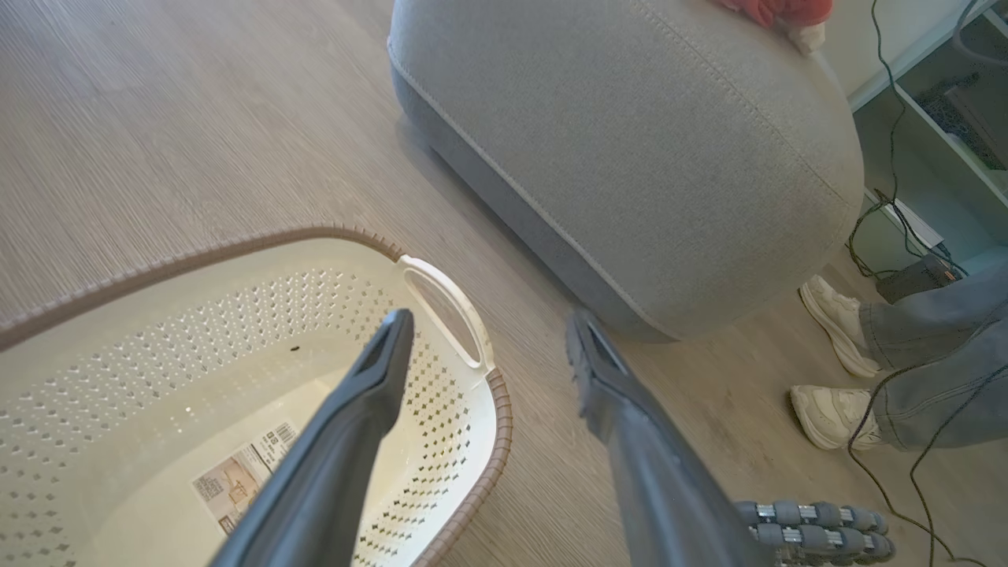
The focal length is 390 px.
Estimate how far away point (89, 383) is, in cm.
23.3
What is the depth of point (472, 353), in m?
0.31
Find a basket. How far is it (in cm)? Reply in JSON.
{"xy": [236, 331], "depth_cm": 30.8}
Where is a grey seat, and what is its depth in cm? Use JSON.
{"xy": [646, 157], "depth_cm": 38.0}
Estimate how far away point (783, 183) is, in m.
0.34
